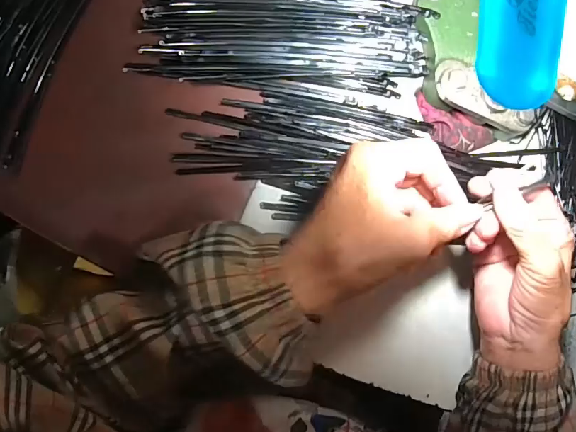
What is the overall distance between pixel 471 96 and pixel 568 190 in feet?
0.418

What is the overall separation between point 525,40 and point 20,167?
13.81 inches

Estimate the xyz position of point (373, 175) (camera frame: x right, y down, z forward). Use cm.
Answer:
(4.6, -2.2, 23.2)

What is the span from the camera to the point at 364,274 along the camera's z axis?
0.211m

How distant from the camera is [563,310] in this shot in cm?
23.0

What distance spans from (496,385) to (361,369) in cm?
10.2

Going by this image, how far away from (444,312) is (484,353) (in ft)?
0.162

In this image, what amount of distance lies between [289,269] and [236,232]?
0.128 ft

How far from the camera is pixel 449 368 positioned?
0.312m

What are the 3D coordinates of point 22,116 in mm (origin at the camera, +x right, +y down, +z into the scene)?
(-221, -82, 306)

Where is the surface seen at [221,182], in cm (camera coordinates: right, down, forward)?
(-4.8, -2.4, 31.2)

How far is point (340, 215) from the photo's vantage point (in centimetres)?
22.0

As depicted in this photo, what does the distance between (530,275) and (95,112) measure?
0.330 meters

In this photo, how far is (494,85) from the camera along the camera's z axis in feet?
0.406

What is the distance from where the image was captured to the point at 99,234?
0.307 m

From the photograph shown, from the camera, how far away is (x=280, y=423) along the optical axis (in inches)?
13.09

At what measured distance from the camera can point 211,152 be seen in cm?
30.9

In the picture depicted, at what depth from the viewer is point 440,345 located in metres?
0.313
